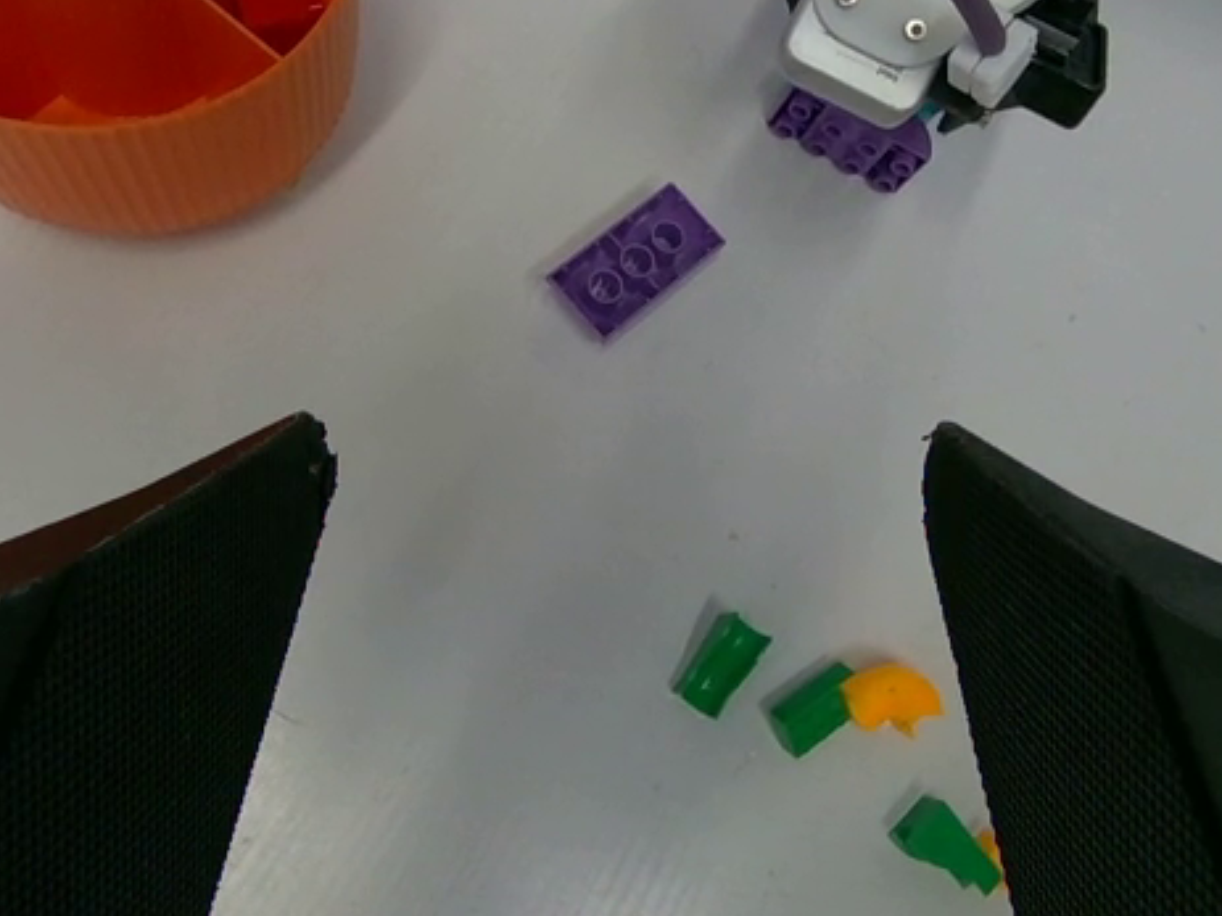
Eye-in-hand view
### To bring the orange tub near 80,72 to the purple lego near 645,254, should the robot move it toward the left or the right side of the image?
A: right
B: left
A

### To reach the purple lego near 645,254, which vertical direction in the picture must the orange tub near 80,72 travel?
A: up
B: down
B

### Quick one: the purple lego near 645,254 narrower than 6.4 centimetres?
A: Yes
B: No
A

